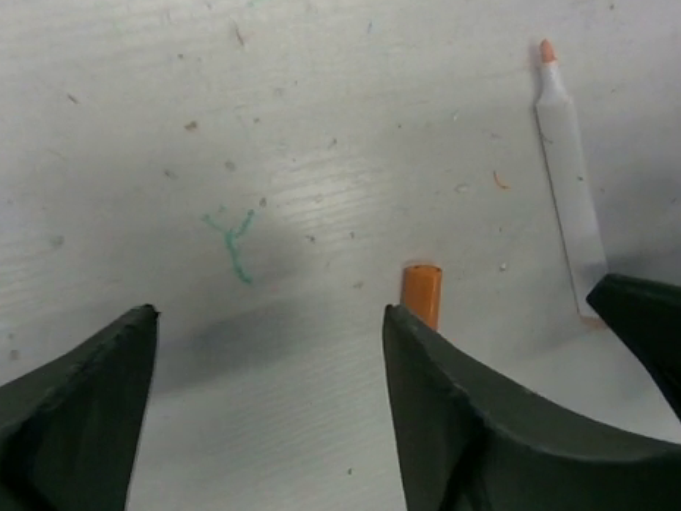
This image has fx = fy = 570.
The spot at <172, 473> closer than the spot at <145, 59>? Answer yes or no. no
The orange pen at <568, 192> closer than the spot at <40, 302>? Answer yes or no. no
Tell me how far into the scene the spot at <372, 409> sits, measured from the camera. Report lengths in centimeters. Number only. 21.0
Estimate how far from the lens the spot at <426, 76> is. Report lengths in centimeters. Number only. 18.5
